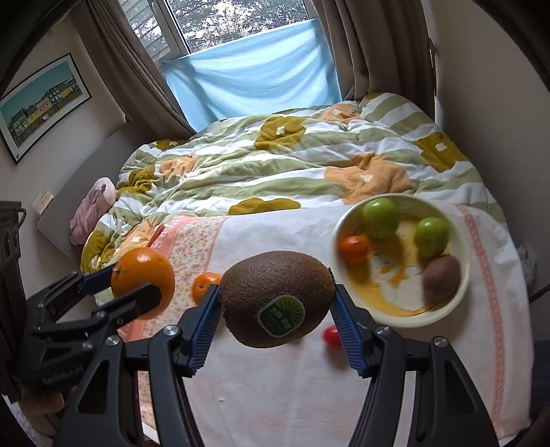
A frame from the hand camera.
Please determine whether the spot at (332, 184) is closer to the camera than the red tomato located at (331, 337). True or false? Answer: false
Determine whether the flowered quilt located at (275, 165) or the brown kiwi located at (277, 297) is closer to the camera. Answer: the brown kiwi
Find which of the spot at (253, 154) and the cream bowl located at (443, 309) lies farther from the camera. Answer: the spot at (253, 154)
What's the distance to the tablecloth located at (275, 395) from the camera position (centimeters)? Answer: roughly 19.6 centimeters
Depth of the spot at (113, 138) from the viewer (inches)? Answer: roughly 41.2 inches
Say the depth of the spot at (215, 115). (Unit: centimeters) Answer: roughly 136.0 centimeters
